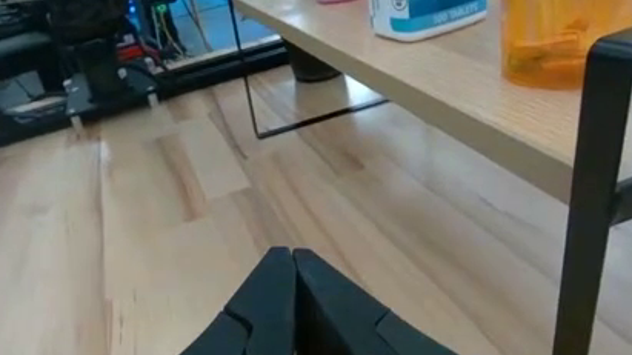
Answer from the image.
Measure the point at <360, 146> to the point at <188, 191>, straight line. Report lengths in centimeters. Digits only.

16.5

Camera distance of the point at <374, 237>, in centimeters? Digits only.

35.8

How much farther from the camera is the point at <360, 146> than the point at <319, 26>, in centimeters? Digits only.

17.8

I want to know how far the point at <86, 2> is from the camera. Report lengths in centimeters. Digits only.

41.4

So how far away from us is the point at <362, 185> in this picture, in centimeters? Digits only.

41.8

